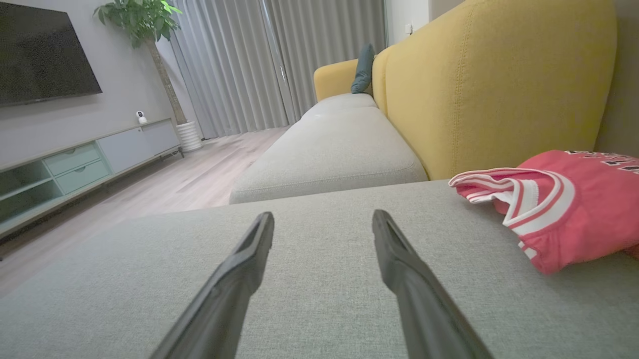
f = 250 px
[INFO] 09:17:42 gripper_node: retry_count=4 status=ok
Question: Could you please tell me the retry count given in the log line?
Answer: 4 retries

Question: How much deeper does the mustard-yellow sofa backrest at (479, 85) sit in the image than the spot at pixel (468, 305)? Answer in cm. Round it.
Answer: 25

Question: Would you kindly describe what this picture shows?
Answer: A two-pronged gripper is held over a sofa in a living room, with a folded red and white garment on the right, a potted plant by the curtains, and a wall-mounted screen above a low cabinet on the left.

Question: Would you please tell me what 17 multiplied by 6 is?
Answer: 17 multiplied by 6 is 102.

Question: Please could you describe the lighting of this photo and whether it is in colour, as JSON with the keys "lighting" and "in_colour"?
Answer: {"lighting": "bright and soft", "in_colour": true}

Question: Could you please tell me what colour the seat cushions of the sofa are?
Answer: The seat cushions are light grey.

